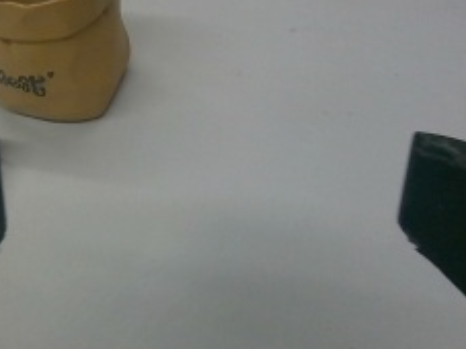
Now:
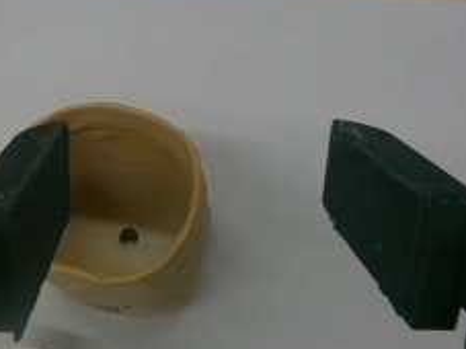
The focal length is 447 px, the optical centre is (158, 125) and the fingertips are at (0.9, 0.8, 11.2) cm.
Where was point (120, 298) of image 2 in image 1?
[37, 64]
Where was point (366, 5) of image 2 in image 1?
out of view
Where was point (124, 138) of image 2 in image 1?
out of view
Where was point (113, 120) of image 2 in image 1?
out of view
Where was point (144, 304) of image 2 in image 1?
[64, 69]
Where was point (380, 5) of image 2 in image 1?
out of view
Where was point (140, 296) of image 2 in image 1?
[57, 55]
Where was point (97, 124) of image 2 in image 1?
out of view
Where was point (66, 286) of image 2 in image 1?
out of view
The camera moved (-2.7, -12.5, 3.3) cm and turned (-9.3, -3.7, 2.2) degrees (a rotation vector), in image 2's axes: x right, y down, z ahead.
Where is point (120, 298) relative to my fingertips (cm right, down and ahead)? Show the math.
Match in image 1: (37, 64)
Lens distortion: small
With the camera's turn undone = (37, 64) rotated by (9.3, 3.7, -2.2) degrees = (60, -6)
Disparity in y = -6 - 298 = -304 px
Pixels from centre = -6 - 125 = -131 px
Depth = (focal length * move down - pixels from centre * move ahead) / disparity = (447 * (-12.5) - (-131) * 3.3) / (-304) = (-5587.5 - (-432.3)) / (-304) = -5155.2 / (-304) = 17.0 cm
Right of the camera = (x - centre x) * depth / focal length = (120 - 158) * 17.0 / 447 = -1.4 cm
Down from the camera = (y - centre y) * depth / focal length = (298 - 125) * 17.0 / 447 = 6.6 cm
From the fingertips = (right, down, depth) - fingertips = (-1.4, 6.6, 17.0) - (0.9, 0.8, 11.2) = (-2.3, 5.8, 5.8) cm
Would closing now pinch that exact spot? no
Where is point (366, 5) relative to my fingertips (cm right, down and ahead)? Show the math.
Match in image 1: out of view, so can't triangulate
Depth: about 27.6 cm
Right of the camera = (x - centre x) * depth / focal length = (366 - 158) * 27.6 / 447 = 12.8 cm
Down from the camera = (y - centre y) * depth / focal length = (5 - 125) * 27.6 / 447 = -7.4 cm
From the fingertips = (right, down, depth) - fingertips = (12.8, -7.4, 27.6) - (0.9, 0.8, 11.2) = (11.9, -8.2, 16.4) cm
Would closing now pinch that exact spot? no
